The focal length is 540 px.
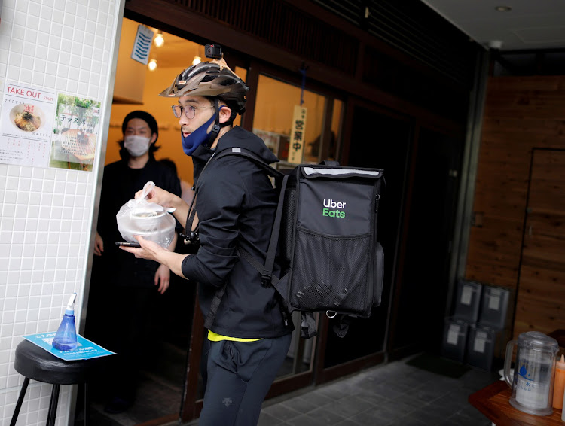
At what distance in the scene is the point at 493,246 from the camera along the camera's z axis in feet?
18.7

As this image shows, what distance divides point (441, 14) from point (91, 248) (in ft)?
12.5

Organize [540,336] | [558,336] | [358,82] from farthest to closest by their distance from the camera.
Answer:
[358,82]
[558,336]
[540,336]

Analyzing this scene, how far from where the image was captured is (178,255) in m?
1.85

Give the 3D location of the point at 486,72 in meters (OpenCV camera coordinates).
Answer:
(2.19, -1.51, 5.78)

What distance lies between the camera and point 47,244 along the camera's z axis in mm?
2277

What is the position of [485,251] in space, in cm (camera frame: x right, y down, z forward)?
(218, 41, 576)

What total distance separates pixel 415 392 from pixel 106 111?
3370 millimetres

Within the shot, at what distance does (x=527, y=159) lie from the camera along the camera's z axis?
5.54 meters

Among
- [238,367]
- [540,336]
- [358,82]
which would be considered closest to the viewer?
[238,367]

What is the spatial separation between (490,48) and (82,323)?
16.5ft

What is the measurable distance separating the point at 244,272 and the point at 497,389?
1.31 metres

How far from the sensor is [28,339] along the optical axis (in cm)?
210

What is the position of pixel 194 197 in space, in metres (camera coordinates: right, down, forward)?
(-0.31, -0.05, 1.90)

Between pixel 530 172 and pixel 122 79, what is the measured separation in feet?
13.3

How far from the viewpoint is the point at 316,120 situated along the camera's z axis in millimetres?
3969

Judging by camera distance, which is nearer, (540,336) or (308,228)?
(308,228)

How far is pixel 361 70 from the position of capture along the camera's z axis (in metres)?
4.19

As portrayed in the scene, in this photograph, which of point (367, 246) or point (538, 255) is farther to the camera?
point (538, 255)

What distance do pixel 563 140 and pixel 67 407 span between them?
5.04 m

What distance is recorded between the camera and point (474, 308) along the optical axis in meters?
5.53

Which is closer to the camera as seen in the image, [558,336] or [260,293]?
[260,293]

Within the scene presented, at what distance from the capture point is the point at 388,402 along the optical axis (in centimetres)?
413
